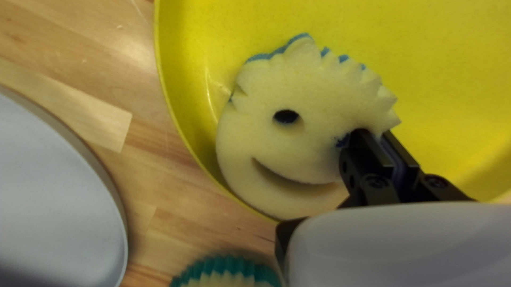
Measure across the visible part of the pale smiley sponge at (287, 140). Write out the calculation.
True span ~ 10.5 cm
Edge pixels: (245, 201), (347, 56)
Span in pixels = sqrt((347 - 245)**2 + (201 - 56)**2) = 177 px
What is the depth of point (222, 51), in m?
0.168
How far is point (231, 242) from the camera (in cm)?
24.3
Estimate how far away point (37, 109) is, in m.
0.179
